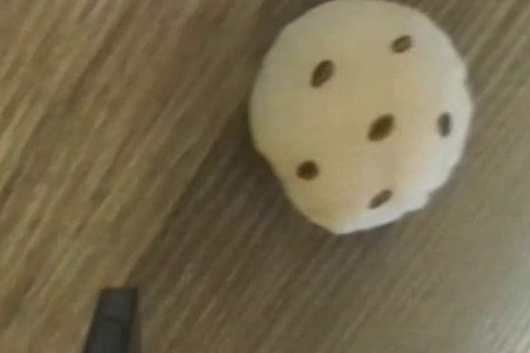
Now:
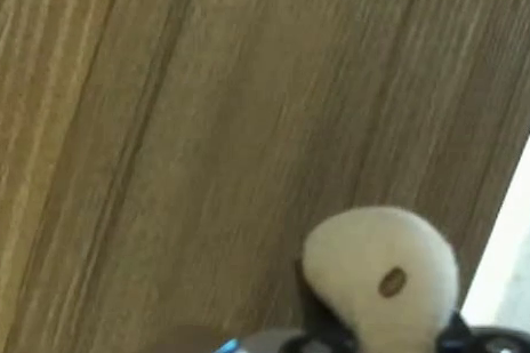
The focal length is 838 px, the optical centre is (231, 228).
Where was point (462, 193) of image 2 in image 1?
out of view
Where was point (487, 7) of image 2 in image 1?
out of view
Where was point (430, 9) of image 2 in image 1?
out of view
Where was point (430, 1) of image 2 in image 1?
out of view
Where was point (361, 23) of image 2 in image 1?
out of view
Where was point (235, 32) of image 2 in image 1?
out of view
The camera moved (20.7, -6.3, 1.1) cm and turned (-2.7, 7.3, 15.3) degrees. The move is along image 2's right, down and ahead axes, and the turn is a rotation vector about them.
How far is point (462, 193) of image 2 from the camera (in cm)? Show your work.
Same point in image 1: out of view, so can't triangulate
Estimated depth: about 30.6 cm
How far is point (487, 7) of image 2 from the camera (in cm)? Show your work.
Same point in image 1: out of view, so can't triangulate
Estimated depth: about 29.0 cm
